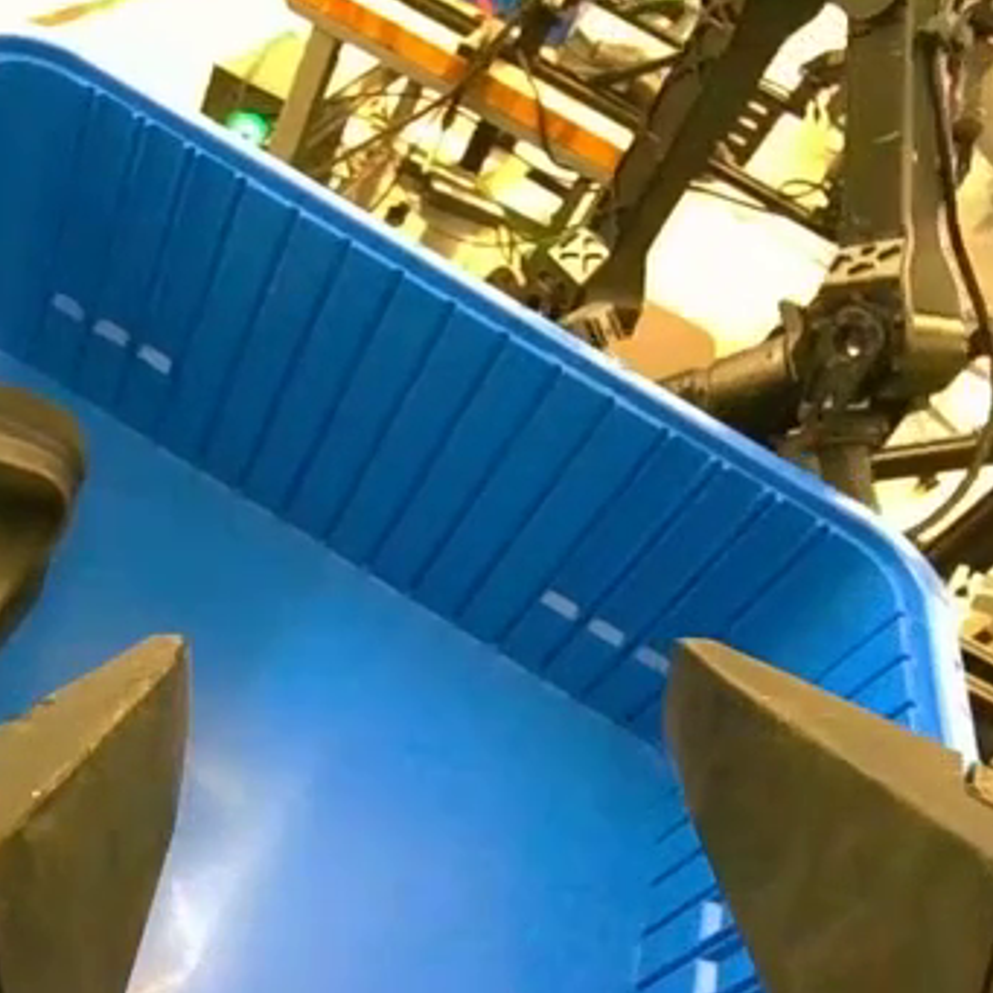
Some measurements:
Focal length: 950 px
Report the distance the bin at (417, 834) lies ahead of the fingertips along the gripper's heading. Round it. Answer in a sentence. Along where the gripper points, the separation between its tips and the bin at (417, 834) is 30 centimeters.
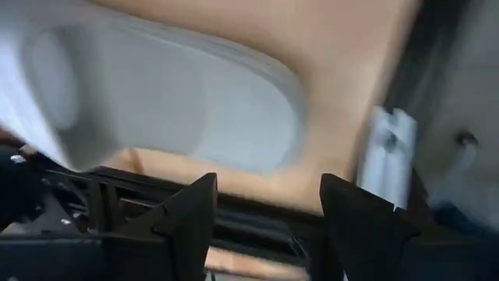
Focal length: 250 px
Report the distance the grey slide at (179, 101) lies ahead of the fingertips along the gripper's heading. Round it. Answer in a sentence. Along where the gripper points, the separation between its tips and the grey slide at (179, 101) is 7 centimeters.
